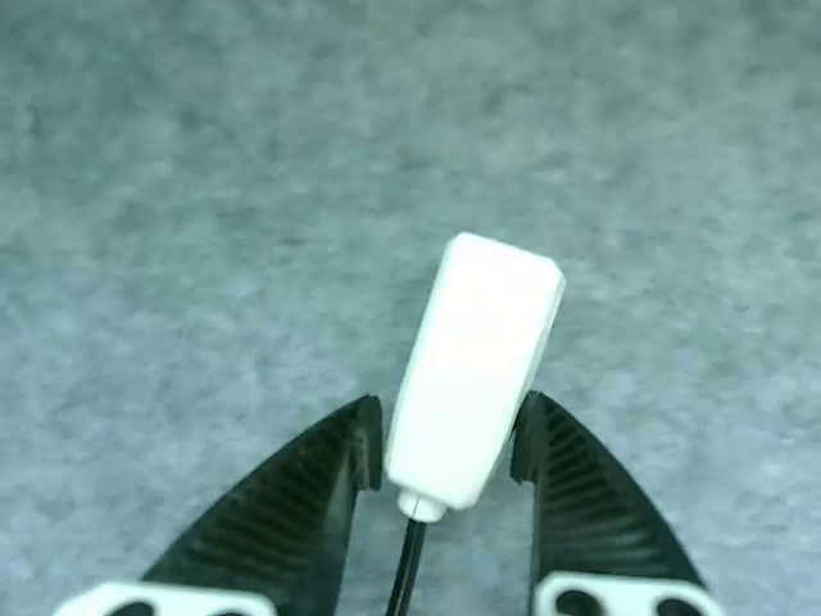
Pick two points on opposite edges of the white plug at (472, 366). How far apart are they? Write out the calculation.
Physical size ≈ 6.8 cm
Edge pixels: (422, 521), (512, 246)
Apparent size = √((512 - 422)² + (521 - 246)²) = 289 px
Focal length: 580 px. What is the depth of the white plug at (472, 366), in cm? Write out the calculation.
Distance from the camera = focal length × physical size / apparent size = 580 × 6.8 / 289 = 13.6 cm
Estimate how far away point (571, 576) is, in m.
0.08
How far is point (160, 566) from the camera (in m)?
0.08
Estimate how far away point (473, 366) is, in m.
0.12
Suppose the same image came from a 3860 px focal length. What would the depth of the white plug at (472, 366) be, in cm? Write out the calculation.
Distance from the camera = focal length × physical size / apparent size = 3860 × 6.8 / 289 = 90.8 cm
